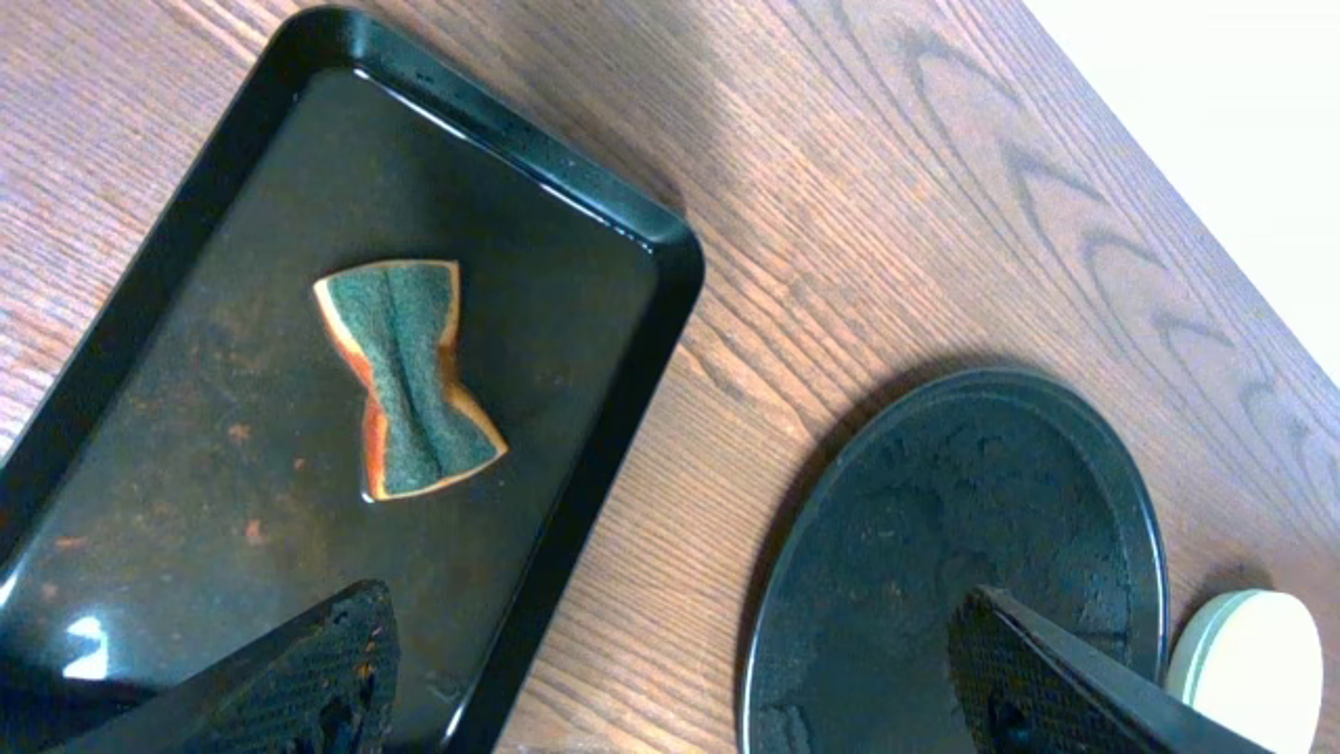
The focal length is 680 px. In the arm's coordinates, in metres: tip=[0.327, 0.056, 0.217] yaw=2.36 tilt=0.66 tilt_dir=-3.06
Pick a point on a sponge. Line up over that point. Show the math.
Sponge: pixel (388, 302)
Going straight down, the gripper lands at: (451, 473)
Error right in the image ≈ -0.025 m
Error up in the image ≈ 0.067 m
Image right, in the arm's axes = (cos(yaw), sin(yaw)) = (cos(2.36), sin(2.36)) = (-0.710, 0.704)
Image up, in the arm's axes = (-sin(yaw), cos(yaw)) = (-0.704, -0.710)
Move = error right * image right + error up * image up = -0.025 * (-0.710, 0.704) + 0.067 * (-0.704, -0.710) = (-0.029, -0.065) m
Target = tip + move = (0.327, 0.056) + (-0.029, -0.065) = (0.298, -0.009) m
Length of the move = sqrt((-0.029)^2 + (-0.065)^2) = 0.071 m
Lined up before the move (within 0.02 m)? 0.071 >= 0.02, so no
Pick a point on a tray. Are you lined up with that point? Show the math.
Tray: pixel (189, 524)
Going straight down, the gripper lands at: (451, 473)
Error right in the image ≈ -0.091 m
Error up in the image ≈ -0.019 m
Image right, in the arm's axes = (cos(yaw), sin(yaw)) = (cos(2.36), sin(2.36)) = (-0.710, 0.704)
Image up, in the arm's axes = (-sin(yaw), cos(yaw)) = (-0.704, -0.710)
Move = error right * image right + error up * image up = -0.091 * (-0.710, 0.704) + (-0.019) * (-0.704, -0.710) = (0.078, -0.051) m
Target = tip + move = (0.327, 0.056) + (0.078, -0.051) = (0.405, 0.005) m
Length of the move = sqrt(0.078^2 + (-0.051)^2) = 0.093 m
Lined up (within 0.02 m)? 0.093 >= 0.02, so no
